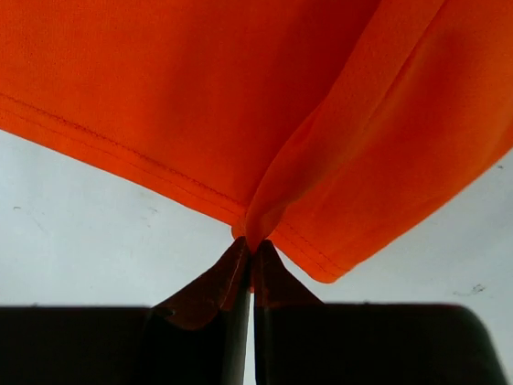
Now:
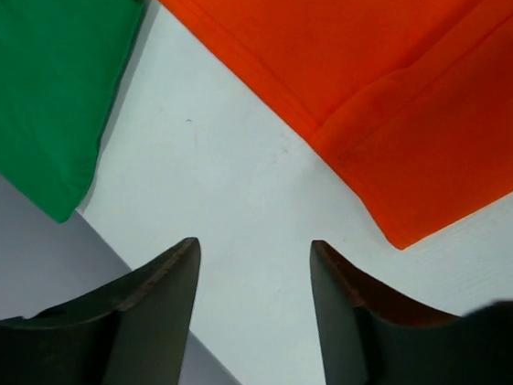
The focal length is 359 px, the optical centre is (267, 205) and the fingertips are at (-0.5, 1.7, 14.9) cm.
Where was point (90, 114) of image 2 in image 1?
out of view
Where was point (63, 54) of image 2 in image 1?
out of view
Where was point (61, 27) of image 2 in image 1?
out of view
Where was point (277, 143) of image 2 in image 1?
[140, 205]
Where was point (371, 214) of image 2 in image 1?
[286, 254]
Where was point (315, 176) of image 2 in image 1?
[200, 228]
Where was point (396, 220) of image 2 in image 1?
[317, 257]
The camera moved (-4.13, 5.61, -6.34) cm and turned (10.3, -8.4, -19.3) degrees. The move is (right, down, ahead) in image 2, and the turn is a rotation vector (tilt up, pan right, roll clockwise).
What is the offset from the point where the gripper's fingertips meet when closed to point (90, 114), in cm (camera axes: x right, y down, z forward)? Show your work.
Same point in image 1: out of view, so can't triangulate
Depth by eye ≈ 29.5 cm
Right of the camera ≈ -14.8 cm
Down from the camera ≈ -7.5 cm
Offset = (right, down, depth) - fingertips = (-14.8, -7.5, 29.5) - (-0.5, 1.7, 14.9) = (-14.3, -9.2, 14.6) cm
Would closing now pinch that exact spot? no
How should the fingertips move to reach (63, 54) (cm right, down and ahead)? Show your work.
Same point in image 1: out of view, so can't triangulate
Depth by eye ≈ 27.1 cm
Right of the camera ≈ -15.7 cm
Down from the camera ≈ -11.6 cm
Offset = (right, down, depth) - fingertips = (-15.7, -11.6, 27.1) - (-0.5, 1.7, 14.9) = (-15.2, -13.3, 12.2) cm
Would closing now pinch that exact spot? no
